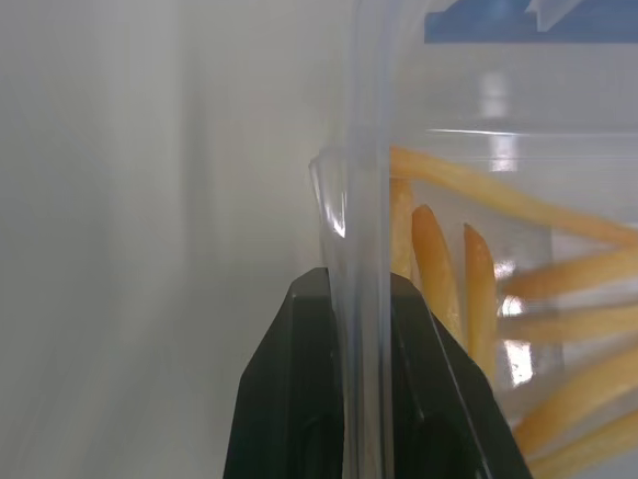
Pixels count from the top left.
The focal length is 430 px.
Give me the range from the camera to the spot at pixel <252, 225>.
Answer:
~12.4 centimetres.
How far away does the spot at pixel <166, 103> sit from the point where this was shot?
Answer:
~12.7 centimetres.
Please determine how far apart the spot at pixel <466, 239> and the spot at pixel <550, 389> are.
Answer:
~5.0 centimetres.
What distance separates the spot at pixel <441, 166> from the camera?
Answer:
~12.5 centimetres.
What's the straight distance from the spot at pixel <166, 103> over to the spot at pixel <441, 166>?
Answer:
~8.2 centimetres.
Report the depth value at the spot at pixel <466, 239>.
Answer:
~12.2 centimetres.
